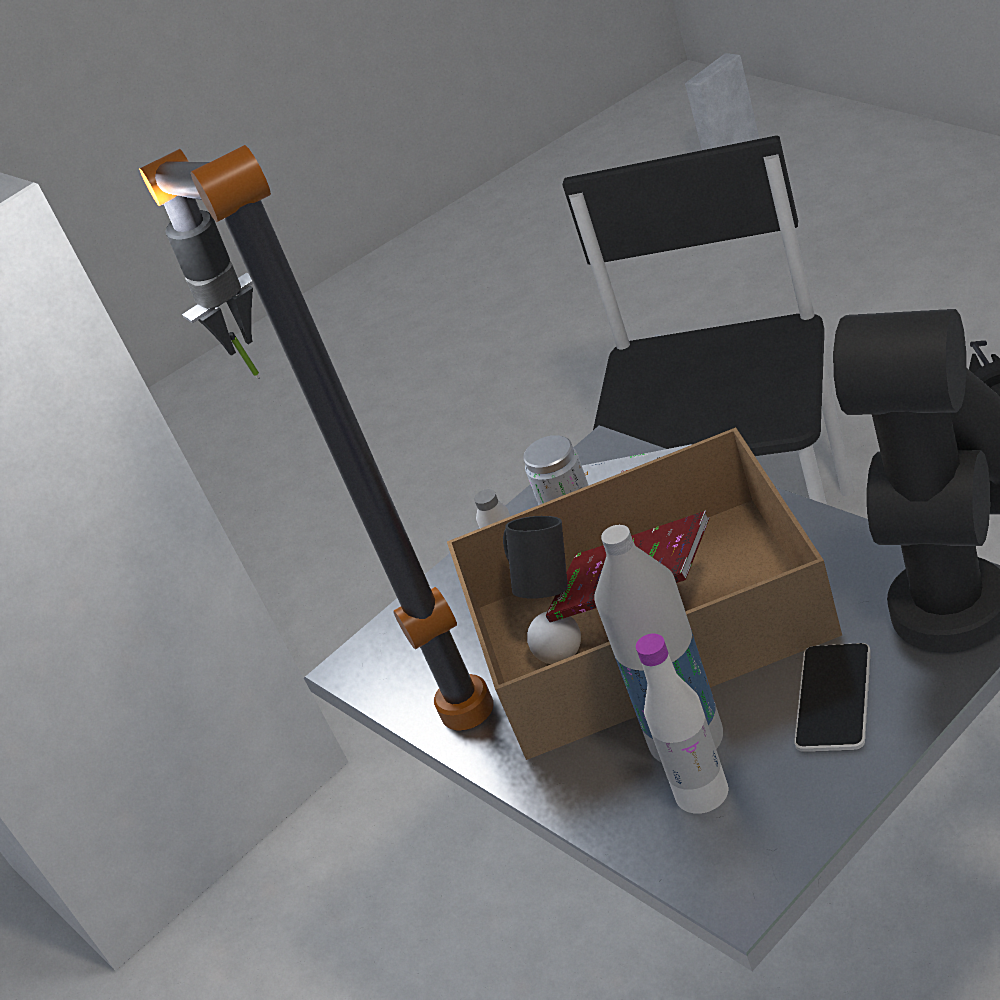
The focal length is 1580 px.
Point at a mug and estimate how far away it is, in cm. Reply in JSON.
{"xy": [536, 556], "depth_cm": 191.6}
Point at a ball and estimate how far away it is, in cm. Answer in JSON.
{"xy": [553, 638], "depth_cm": 192.8}
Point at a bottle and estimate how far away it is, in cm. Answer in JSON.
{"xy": [680, 731], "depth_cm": 164.5}
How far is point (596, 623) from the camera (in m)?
2.007
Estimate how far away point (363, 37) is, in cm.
473.6
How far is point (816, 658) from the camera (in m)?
1.835
